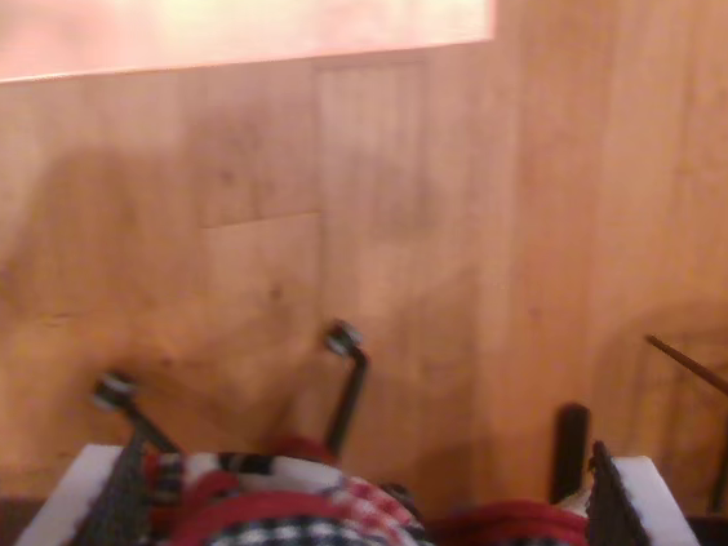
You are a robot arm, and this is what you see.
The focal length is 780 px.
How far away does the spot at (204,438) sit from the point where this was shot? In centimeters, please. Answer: About 39 cm.
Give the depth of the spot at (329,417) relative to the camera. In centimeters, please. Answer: Somewhere near 41 cm.
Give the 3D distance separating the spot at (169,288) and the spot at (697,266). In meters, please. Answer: I'd say 0.32 m.
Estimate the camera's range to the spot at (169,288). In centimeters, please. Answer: Roughly 35 cm.
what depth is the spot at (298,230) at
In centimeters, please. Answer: Maybe 36 cm.
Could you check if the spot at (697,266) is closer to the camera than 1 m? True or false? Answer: true
